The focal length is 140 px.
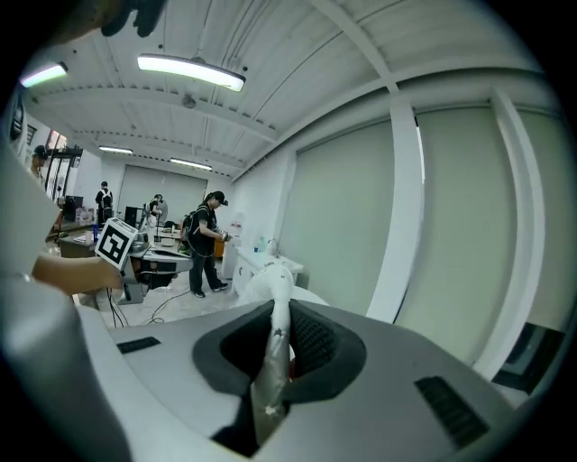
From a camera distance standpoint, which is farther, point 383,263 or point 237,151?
point 237,151

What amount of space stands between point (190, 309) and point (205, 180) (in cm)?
442.1

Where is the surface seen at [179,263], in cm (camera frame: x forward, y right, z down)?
(24.4, -23.2, 7.1)

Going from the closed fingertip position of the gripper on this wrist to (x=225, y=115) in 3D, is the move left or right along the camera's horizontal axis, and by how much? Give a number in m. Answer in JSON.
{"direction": "left", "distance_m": 0.889}

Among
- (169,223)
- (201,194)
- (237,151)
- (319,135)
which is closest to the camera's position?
(319,135)

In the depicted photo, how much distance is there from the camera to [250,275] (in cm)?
149.3

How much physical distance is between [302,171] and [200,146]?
271.8 cm

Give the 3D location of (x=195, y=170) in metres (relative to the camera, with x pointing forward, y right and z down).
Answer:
(3.990, -3.220, -2.097)

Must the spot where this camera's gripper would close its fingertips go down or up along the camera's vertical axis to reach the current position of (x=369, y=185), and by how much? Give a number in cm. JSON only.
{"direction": "up", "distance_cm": 48.0}

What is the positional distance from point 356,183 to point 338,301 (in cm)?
119.0

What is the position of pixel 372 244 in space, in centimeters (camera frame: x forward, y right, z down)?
(105.2, 72.9, 11.9)

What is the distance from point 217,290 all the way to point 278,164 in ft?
7.644

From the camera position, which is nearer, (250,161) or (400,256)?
(400,256)

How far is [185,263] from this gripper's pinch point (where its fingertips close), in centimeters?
26.7

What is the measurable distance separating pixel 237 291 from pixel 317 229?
4.547 feet

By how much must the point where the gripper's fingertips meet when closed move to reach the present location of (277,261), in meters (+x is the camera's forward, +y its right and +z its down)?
(1.534, -0.120, 0.316)

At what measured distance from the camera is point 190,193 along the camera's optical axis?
13.495ft

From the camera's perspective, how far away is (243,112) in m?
1.601

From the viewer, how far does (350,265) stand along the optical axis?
3.908 feet

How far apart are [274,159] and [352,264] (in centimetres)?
226.0

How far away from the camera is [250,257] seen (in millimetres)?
1576

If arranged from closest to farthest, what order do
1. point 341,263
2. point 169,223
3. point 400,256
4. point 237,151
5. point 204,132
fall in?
1. point 400,256
2. point 341,263
3. point 204,132
4. point 237,151
5. point 169,223

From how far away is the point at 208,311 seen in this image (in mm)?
1396

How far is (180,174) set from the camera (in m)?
3.823

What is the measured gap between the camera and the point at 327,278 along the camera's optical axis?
1.364 meters

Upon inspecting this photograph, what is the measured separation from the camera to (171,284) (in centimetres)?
164.3

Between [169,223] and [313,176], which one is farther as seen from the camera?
[169,223]
